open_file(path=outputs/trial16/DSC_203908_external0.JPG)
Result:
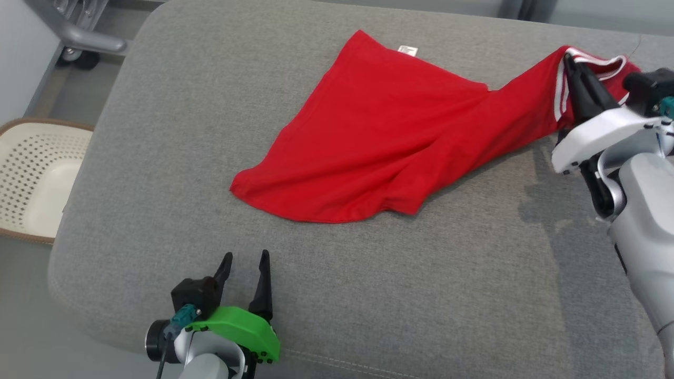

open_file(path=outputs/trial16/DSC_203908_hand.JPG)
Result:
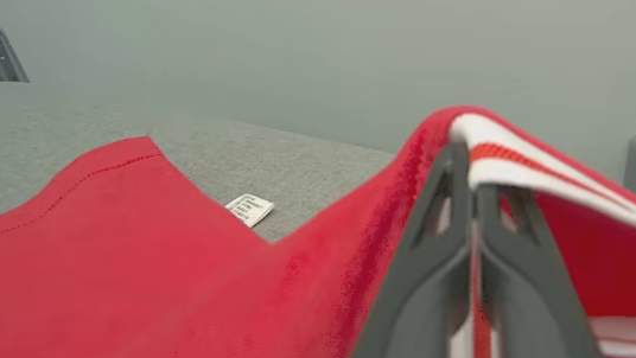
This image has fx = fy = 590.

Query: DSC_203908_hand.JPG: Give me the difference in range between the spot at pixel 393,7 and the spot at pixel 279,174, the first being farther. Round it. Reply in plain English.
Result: Relative to the camera, the spot at pixel 393,7 is deeper than the spot at pixel 279,174 by 0.22 m.
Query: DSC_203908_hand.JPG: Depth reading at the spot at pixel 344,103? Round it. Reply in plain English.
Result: From where the picture was taken, the spot at pixel 344,103 is about 0.71 m away.
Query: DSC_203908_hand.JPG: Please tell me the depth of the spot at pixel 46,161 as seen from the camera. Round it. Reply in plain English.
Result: The spot at pixel 46,161 sits 0.41 m from the camera.
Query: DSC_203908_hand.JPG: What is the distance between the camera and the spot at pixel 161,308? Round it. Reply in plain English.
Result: The distance from the camera to the spot at pixel 161,308 comes out to 0.28 m.
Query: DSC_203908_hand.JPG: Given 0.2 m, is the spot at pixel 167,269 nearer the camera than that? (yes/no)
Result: No.
